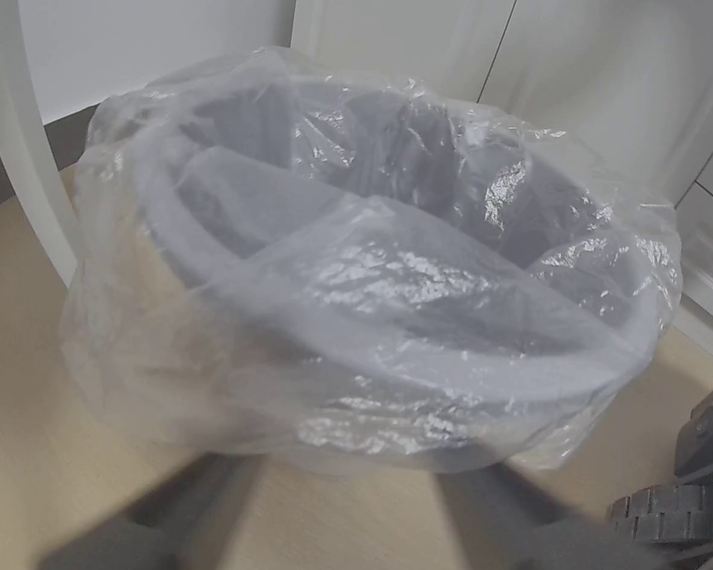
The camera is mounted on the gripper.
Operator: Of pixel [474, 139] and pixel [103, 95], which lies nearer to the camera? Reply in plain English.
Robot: Pixel [474, 139] is closest.
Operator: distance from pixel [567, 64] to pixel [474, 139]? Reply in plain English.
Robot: About 14.8in apart.
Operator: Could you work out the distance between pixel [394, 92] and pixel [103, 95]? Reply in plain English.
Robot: 23.2in
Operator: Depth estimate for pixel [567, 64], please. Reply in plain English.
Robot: 14.2in.
